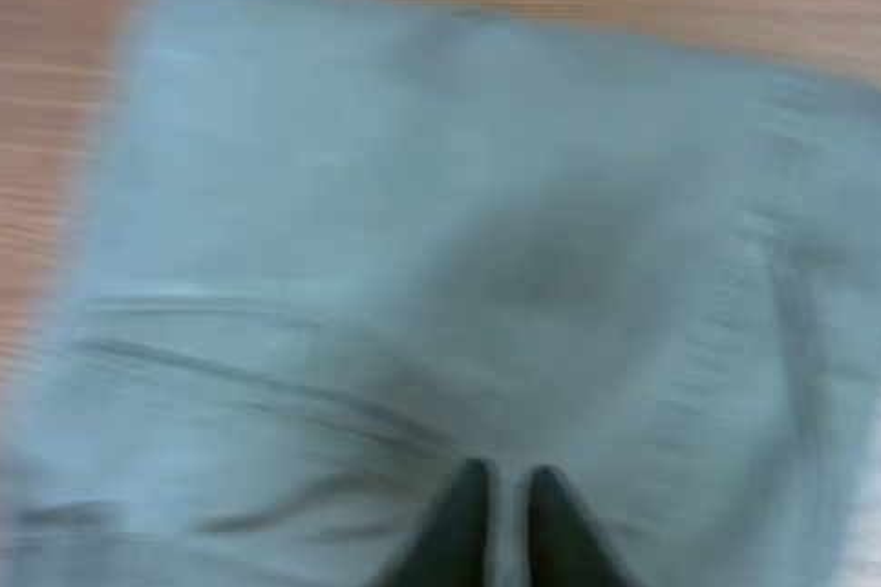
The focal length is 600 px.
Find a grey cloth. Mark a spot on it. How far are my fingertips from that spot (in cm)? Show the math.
Where the fingertips would meet: pixel (506, 488), depth: about 9.5 cm
Grey cloth: pixel (476, 233), depth: about 22.4 cm
Ahead = object depth - fingertip depth = 22.4 - 9.5 = 12.9 cm
Right of the fingertips: about -1.3 cm
Down from the fingertips: about -5.1 cm
Total distance = sqrt(ahead^2 + right^2 + down^2) = sqrt(12.9^2 + (-1.3)^2 + (-5.1)^2) = 13.9 cm
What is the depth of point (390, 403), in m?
0.220
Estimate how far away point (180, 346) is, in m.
0.236
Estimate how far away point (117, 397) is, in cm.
23.7
